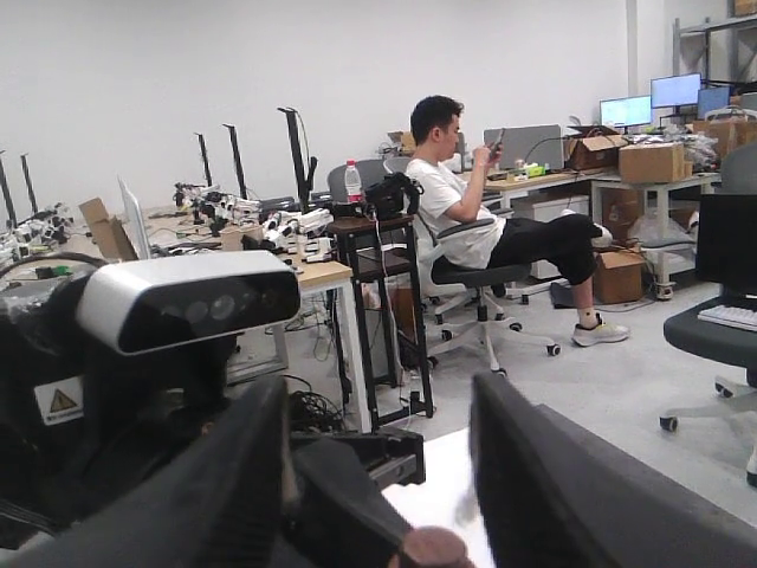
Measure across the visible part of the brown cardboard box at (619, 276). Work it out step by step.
Actual span ≈ 28.4 cm
Endpoints: (619, 252), (619, 302)
Span in pixels = 302 − 252 = 50 px
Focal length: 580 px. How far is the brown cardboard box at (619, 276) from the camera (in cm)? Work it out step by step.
Depth = focal length × actual span ÷ span in pixels = 580 × 28.4 ÷ 50 = 329.4 cm
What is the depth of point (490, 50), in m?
5.013
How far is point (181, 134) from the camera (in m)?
4.263
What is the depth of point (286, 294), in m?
0.227
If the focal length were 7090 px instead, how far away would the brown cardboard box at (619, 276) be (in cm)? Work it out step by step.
Depth = focal length × actual span ÷ span in pixels = 7090 × 28.4 ÷ 50 = 4027.1 cm
